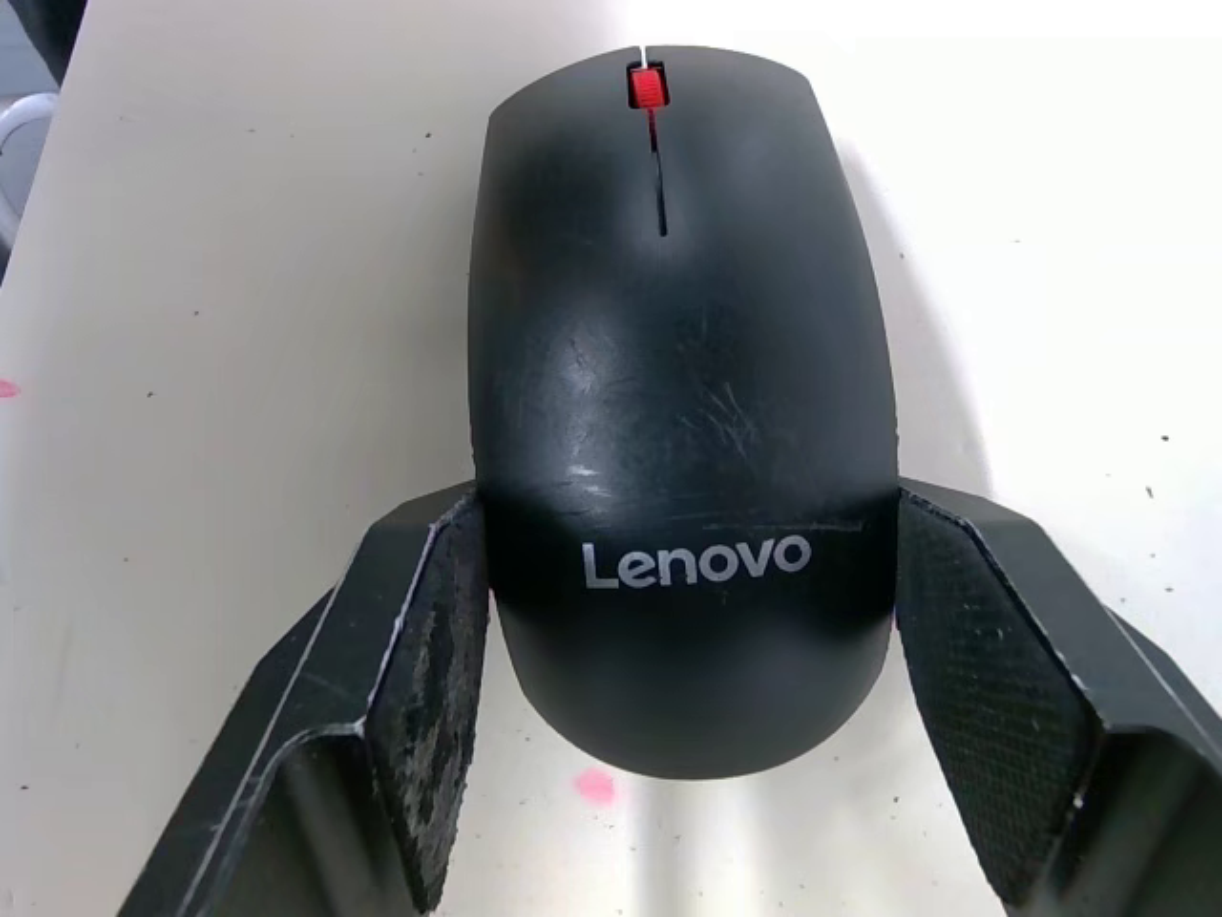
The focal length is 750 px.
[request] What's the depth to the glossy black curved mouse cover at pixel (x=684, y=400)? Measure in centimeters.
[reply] Looks like 9 centimeters.
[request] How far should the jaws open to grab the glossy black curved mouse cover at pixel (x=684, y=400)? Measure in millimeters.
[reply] The glossy black curved mouse cover at pixel (x=684, y=400): about 54 millimeters.
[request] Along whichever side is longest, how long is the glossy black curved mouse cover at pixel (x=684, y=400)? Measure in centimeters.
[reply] My estimate is 10 centimeters.
